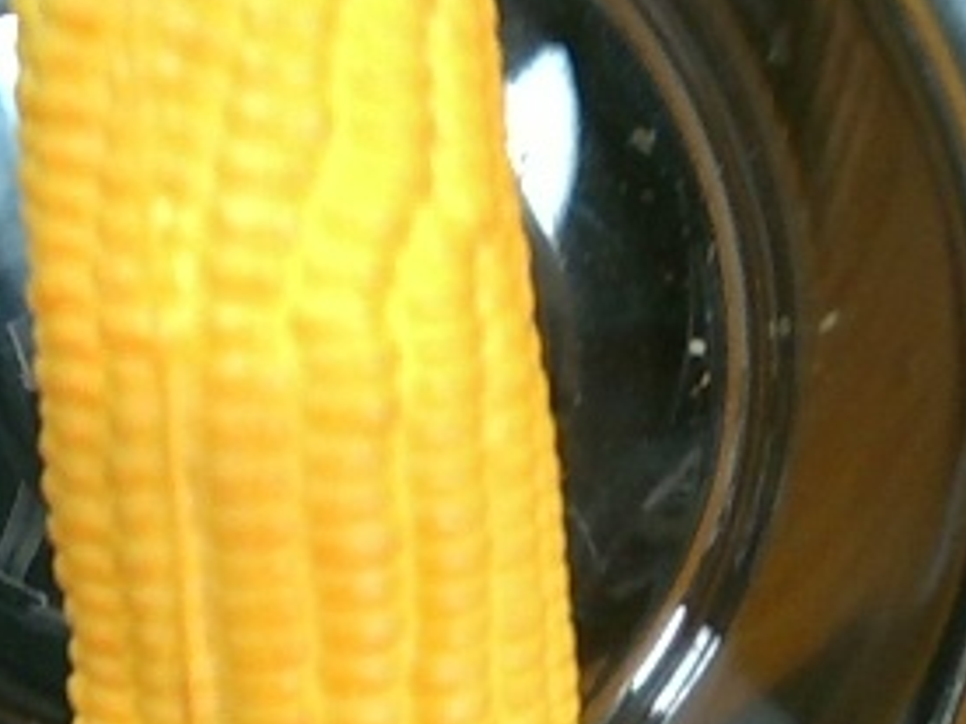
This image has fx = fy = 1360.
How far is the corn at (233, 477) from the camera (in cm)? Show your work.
Real span ≈ 4.8 cm
Edge pixels: (47, 493), (553, 451)
Span in the image = √((553 − 47)² + (493 − 451)²) = 508 px
Distance from the camera = focal length × real span / span in the image = 1360 × 4.8 / 508 = 12.9 cm
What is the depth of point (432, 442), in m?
0.120
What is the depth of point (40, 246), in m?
0.119
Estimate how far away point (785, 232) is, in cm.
18.2
